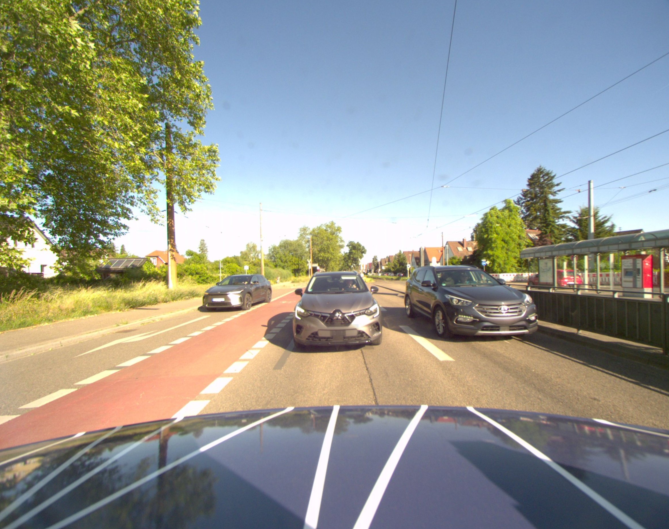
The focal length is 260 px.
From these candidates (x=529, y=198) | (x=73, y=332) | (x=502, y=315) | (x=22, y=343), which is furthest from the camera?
(x=529, y=198)

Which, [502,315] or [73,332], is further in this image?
[73,332]

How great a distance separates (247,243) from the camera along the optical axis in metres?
77.1

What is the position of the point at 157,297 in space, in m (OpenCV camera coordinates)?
(-8.65, 1.63, 12.73)

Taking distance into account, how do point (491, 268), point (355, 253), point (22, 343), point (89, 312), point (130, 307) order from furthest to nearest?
point (355, 253)
point (491, 268)
point (130, 307)
point (89, 312)
point (22, 343)

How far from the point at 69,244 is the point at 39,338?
30.0ft

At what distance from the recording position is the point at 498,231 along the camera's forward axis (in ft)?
131

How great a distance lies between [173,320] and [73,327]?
9.06 ft

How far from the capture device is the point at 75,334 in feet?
24.4

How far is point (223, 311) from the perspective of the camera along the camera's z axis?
12.2m

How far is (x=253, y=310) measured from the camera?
1225 centimetres

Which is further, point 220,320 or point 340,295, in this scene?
point 220,320

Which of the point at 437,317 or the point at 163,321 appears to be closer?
the point at 437,317

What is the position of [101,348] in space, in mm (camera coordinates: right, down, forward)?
(-5759, 2077, 6410)

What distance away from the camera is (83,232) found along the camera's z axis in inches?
518

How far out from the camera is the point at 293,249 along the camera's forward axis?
6545 cm

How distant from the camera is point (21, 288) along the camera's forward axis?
10340mm

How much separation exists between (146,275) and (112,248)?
2041cm

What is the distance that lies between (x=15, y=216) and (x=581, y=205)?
223 ft

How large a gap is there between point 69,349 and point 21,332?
2.57 m

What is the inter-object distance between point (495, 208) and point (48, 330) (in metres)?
51.5

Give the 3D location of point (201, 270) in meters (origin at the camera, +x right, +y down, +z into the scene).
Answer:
(-13.96, 0.63, 27.53)

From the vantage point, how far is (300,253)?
65310 millimetres
